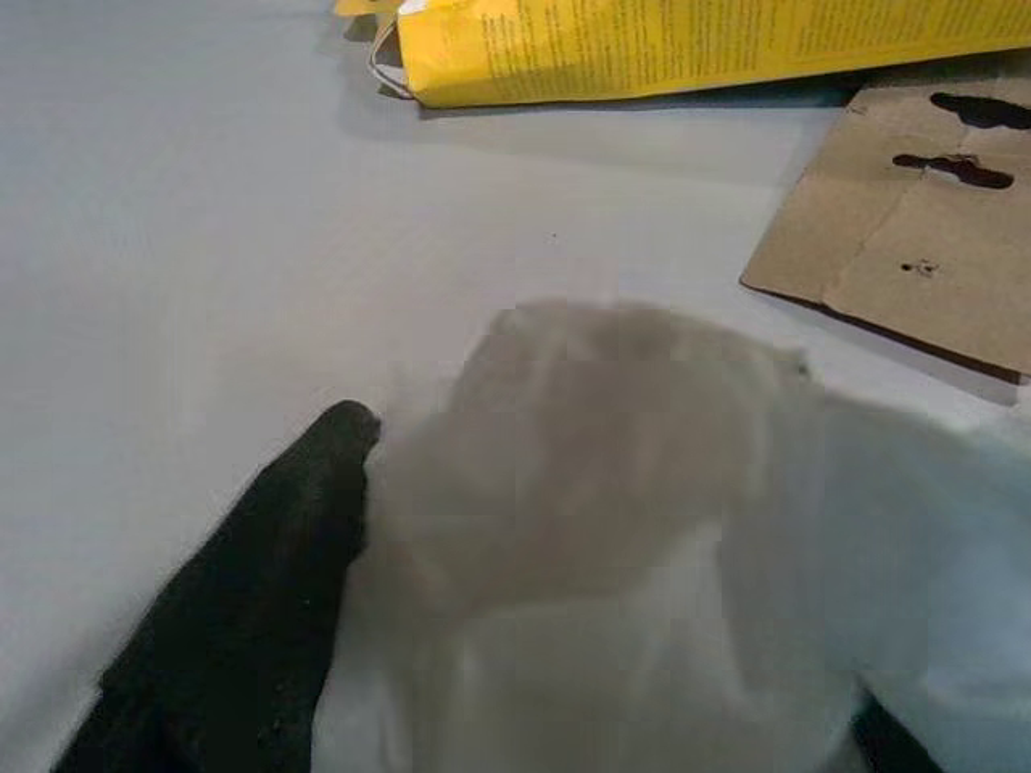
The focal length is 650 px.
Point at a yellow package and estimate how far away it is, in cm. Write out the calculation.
Position in the image: (474, 52)
Endpoints: (401, 53), (975, 53)
Span in pixels = 975 - 401 = 574 px
Physical span ≈ 12.6 cm
Distance from the camera = focal length * physical span / span in pixels = 650 * 12.6 / 574 = 14.3 cm
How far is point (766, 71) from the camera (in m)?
0.146
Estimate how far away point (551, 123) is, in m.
0.159
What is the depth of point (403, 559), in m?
0.078
